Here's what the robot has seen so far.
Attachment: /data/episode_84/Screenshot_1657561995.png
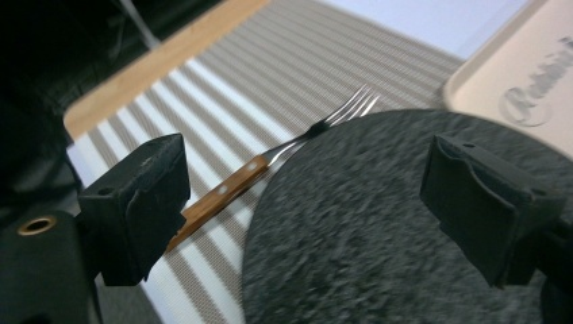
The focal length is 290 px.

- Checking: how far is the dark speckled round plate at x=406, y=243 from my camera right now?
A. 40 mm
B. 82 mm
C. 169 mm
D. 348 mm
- C. 169 mm
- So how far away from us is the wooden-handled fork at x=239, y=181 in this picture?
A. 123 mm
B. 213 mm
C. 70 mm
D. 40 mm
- B. 213 mm
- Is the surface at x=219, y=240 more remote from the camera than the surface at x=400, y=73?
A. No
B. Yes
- A. No
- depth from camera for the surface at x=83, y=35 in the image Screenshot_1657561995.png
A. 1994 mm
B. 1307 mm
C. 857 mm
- B. 1307 mm
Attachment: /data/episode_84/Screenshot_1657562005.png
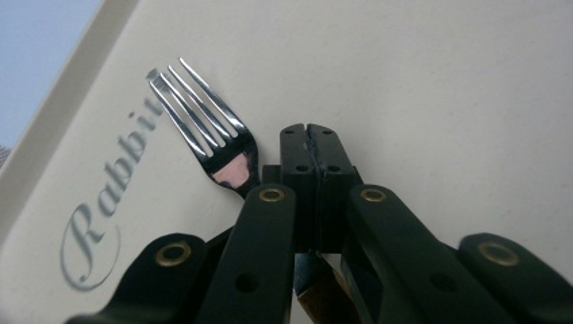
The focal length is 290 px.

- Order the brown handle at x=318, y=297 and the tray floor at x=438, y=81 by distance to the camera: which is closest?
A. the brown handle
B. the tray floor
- A. the brown handle
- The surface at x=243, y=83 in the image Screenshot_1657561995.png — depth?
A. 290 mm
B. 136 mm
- A. 290 mm
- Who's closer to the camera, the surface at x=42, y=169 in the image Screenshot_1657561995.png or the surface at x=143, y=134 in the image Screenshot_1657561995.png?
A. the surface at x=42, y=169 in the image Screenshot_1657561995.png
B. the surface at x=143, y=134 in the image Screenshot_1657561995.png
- B. the surface at x=143, y=134 in the image Screenshot_1657561995.png
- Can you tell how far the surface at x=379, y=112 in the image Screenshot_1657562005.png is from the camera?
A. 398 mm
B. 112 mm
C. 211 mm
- B. 112 mm
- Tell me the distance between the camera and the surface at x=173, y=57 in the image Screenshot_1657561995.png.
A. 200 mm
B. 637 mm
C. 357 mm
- C. 357 mm
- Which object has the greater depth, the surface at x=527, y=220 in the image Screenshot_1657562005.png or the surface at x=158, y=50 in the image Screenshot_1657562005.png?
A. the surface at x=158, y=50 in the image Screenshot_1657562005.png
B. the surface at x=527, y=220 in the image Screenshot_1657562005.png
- A. the surface at x=158, y=50 in the image Screenshot_1657562005.png
